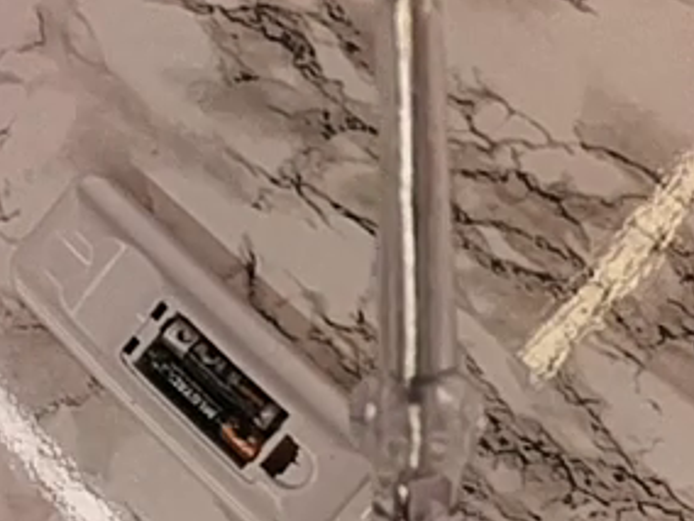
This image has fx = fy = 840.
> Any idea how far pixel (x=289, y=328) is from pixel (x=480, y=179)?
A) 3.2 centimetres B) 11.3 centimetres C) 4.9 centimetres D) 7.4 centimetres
D
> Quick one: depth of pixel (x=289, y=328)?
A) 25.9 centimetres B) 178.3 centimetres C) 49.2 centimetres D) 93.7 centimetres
A
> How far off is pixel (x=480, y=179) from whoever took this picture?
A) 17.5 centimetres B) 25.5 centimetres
B
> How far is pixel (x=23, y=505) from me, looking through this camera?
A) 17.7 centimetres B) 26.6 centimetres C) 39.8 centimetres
B
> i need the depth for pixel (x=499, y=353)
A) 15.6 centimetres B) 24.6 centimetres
B
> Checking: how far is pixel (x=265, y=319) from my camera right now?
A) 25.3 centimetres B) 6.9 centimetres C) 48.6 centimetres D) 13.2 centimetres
A
